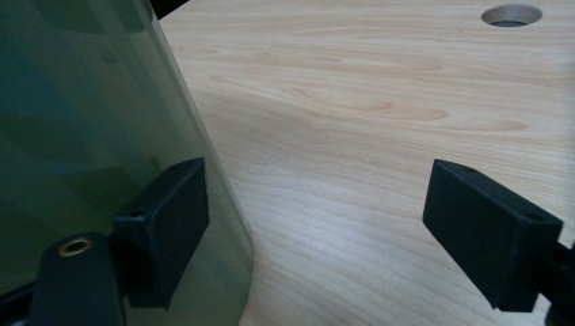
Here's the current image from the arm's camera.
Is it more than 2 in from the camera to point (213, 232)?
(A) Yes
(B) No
(A)
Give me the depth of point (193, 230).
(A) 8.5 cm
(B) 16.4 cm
(A)
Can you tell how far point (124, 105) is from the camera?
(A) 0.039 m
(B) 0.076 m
(B)
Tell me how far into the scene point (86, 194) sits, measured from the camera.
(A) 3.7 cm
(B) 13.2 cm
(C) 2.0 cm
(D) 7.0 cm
(D)
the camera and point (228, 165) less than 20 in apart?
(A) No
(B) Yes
(B)
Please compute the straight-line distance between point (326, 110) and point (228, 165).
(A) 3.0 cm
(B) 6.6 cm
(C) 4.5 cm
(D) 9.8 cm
(D)
